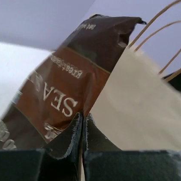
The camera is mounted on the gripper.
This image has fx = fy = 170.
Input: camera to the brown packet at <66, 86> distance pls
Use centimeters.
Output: 14.4 centimeters
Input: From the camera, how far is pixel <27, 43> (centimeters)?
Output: 73.4 centimeters
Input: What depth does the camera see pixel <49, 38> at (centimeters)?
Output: 79.6 centimeters
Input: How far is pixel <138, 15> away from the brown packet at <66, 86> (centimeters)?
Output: 68.1 centimeters
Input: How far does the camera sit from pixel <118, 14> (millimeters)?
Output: 748 millimeters
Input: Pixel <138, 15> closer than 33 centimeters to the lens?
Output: no
